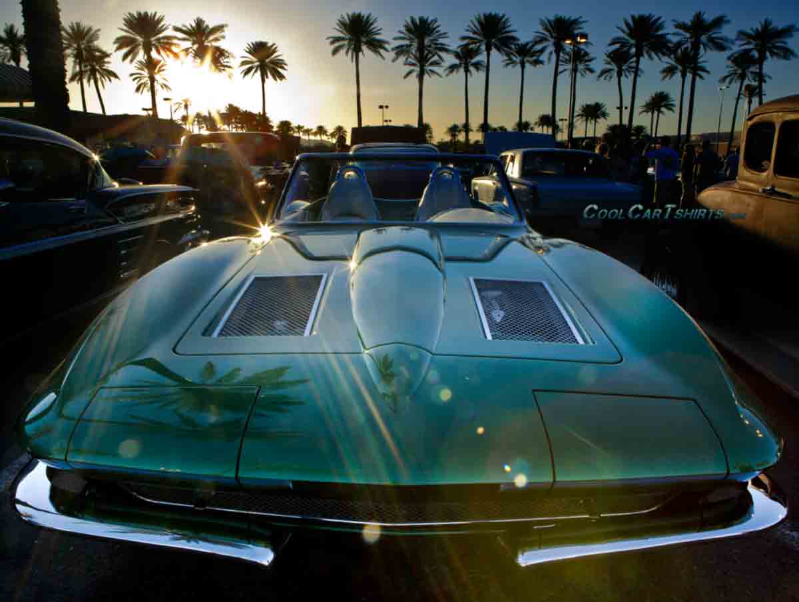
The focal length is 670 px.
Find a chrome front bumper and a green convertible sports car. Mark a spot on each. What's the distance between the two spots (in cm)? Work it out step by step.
Chrome front bumper: at (264, 551), depth ≈ 153.1 cm
Green convertible sports car: at (395, 383), depth ≈ 157.0 cm
Offset in the image plane ≈ 47.7 cm
Depth offset = 157.0 - 153.1 = 3.9 cm
Total distance = √(offset in the image plane² + depth offset²) = √(47.7² + 3.9²) = 47.9 cm
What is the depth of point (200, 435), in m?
1.50
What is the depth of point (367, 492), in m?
1.44
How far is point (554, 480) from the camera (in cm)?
145.2
